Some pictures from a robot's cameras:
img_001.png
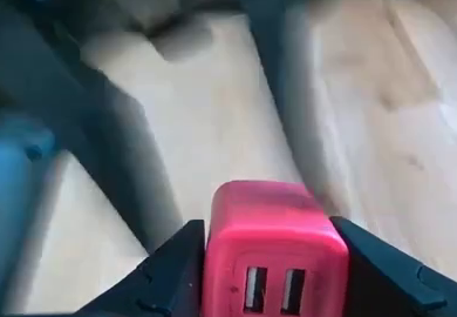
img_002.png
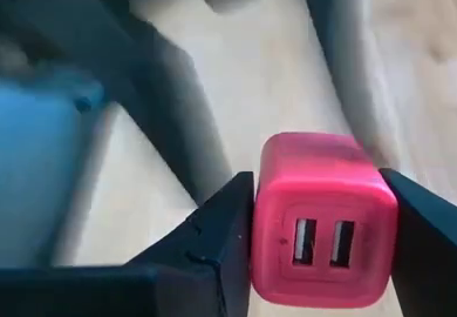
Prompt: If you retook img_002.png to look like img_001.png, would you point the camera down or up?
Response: up

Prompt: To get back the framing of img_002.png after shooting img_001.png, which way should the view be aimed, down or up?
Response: down

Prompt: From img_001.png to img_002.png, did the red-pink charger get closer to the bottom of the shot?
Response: no

